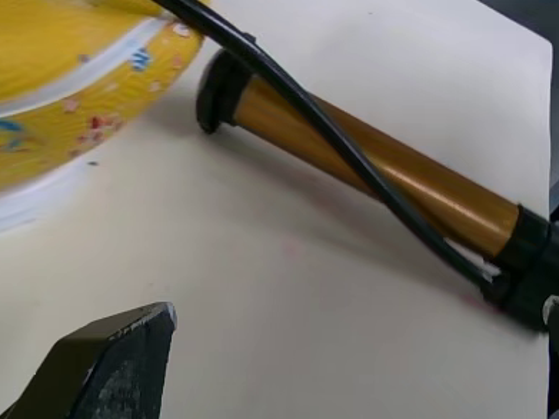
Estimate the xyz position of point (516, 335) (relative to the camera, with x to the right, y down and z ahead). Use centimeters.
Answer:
(10.6, 5.6, 24.3)

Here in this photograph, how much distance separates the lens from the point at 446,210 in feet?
0.770

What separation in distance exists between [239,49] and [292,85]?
0.022m

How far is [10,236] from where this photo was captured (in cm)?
18.4

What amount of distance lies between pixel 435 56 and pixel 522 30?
0.254m

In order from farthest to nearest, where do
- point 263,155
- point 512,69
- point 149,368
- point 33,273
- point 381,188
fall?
point 512,69 > point 263,155 > point 381,188 > point 33,273 > point 149,368

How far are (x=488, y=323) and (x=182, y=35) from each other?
0.566ft

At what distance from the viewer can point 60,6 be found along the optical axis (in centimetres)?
15.0

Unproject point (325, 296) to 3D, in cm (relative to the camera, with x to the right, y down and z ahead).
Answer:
(1.8, 3.4, 21.6)

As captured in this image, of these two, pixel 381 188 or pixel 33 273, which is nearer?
pixel 33 273

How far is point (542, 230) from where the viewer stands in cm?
23.2

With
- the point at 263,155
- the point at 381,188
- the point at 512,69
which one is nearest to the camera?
the point at 381,188

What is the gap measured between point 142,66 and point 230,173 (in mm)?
97

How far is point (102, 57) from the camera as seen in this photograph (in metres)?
0.145

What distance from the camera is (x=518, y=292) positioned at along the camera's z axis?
0.231 meters

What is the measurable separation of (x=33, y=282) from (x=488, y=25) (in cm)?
55.4

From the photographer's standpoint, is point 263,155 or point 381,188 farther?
point 263,155

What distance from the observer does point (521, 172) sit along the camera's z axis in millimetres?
365

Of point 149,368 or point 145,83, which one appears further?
point 145,83

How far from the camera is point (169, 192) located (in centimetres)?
22.7

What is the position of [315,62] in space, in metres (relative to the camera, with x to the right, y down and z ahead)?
(0.023, -0.092, 0.362)

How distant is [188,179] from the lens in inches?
9.29

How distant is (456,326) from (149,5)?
168 millimetres
